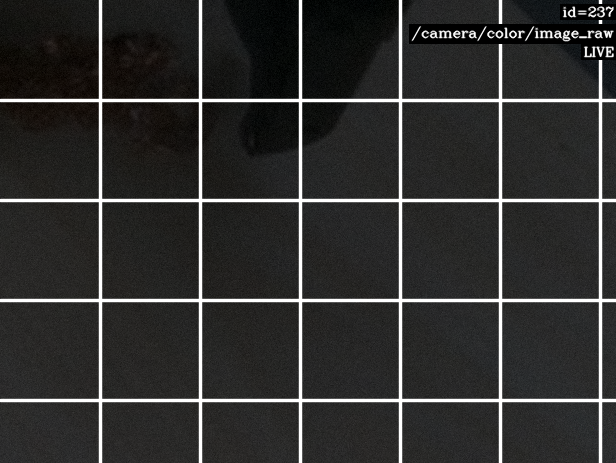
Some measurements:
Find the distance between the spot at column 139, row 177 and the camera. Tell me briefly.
The camera is 10.9 centimeters from the spot at column 139, row 177.
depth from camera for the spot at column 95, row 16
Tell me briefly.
Depth: 11.3 centimeters.
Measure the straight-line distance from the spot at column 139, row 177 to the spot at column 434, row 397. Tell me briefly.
~4.9 centimeters
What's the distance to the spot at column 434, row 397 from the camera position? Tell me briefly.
It's roughly 11.4 centimeters from the lens.
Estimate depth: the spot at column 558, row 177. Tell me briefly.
The depth is 12.8 centimeters.
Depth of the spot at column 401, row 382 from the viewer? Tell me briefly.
Depth: 11.3 centimeters.
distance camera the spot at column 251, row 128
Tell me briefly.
Roughly 11.1 centimeters.
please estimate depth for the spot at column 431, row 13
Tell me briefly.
The camera is 12.8 centimeters from the spot at column 431, row 13.
